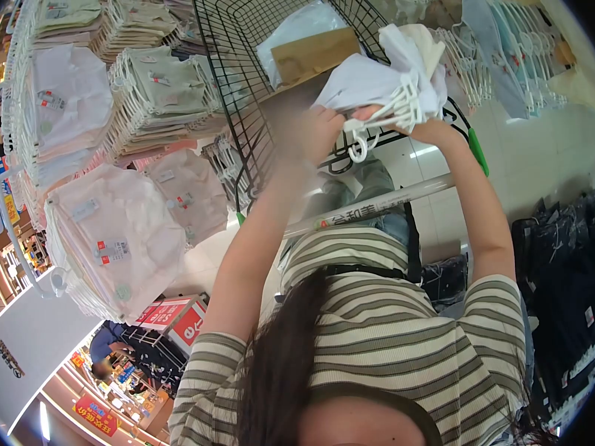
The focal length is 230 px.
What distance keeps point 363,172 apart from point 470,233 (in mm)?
843

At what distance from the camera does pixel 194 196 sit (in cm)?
72.2

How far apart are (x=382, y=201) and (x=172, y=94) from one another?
2.153ft

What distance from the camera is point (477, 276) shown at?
29.1 cm

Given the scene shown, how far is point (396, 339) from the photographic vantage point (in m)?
0.181

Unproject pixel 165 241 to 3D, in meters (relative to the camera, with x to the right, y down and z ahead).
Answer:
(-0.295, 0.044, 0.455)

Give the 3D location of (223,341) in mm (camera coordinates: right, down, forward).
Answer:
(-89, 147, 245)

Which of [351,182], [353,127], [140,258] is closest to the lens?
[353,127]

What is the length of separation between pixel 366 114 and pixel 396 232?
220 mm

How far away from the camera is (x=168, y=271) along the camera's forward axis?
16.93 inches

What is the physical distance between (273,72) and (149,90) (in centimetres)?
48.2

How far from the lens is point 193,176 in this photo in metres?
0.736

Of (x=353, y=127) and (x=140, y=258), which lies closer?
(x=353, y=127)

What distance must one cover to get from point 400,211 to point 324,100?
0.906ft

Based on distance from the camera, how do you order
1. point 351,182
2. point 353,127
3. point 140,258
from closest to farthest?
point 353,127 → point 140,258 → point 351,182

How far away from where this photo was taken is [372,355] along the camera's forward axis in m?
0.176

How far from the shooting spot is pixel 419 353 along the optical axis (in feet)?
0.534

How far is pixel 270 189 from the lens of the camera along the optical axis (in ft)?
1.319

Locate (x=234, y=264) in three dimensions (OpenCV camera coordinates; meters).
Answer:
(-0.096, 0.063, 0.336)

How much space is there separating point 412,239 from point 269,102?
2.565ft

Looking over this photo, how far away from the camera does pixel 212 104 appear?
75.4 centimetres
